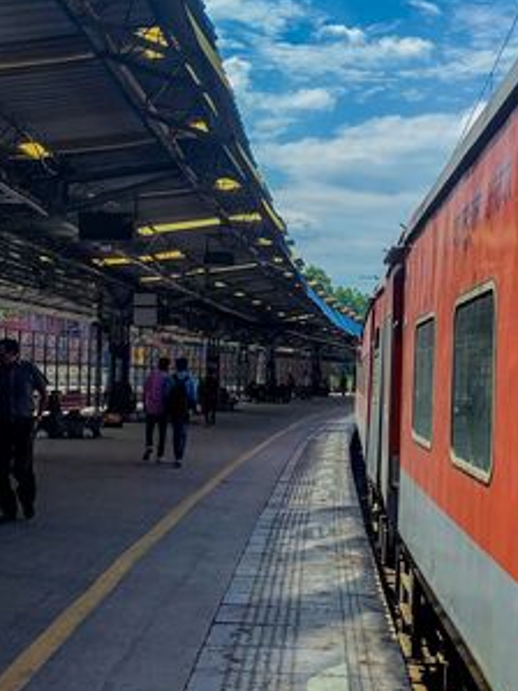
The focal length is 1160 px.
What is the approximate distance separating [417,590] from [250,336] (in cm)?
5590

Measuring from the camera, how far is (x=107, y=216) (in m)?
18.3

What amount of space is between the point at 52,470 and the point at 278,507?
4622 millimetres

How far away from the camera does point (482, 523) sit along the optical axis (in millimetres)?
4344

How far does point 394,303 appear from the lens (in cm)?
958

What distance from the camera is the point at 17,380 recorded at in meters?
10.9

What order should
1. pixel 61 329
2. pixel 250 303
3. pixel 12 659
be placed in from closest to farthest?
pixel 12 659, pixel 250 303, pixel 61 329

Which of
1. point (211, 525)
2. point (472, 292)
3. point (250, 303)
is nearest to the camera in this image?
point (472, 292)

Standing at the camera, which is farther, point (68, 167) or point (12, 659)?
point (68, 167)

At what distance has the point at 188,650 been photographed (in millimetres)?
6563

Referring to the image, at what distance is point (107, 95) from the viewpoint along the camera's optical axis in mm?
13376

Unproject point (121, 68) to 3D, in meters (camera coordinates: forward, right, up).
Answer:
(11.62, -1.35, 2.74)

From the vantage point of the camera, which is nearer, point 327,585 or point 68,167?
point 327,585

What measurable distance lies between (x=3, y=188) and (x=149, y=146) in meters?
2.13

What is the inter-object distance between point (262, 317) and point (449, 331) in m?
46.6

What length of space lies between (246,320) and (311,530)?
40344 mm

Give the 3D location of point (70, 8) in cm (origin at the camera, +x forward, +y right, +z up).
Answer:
(966, -153, 276)

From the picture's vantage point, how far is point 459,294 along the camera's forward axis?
5381 mm

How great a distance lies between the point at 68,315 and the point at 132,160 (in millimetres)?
35002

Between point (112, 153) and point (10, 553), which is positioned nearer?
point (10, 553)

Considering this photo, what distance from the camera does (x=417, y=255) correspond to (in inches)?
303

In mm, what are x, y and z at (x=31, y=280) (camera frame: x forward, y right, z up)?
(33063, -6384, 1811)

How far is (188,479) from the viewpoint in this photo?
16466mm
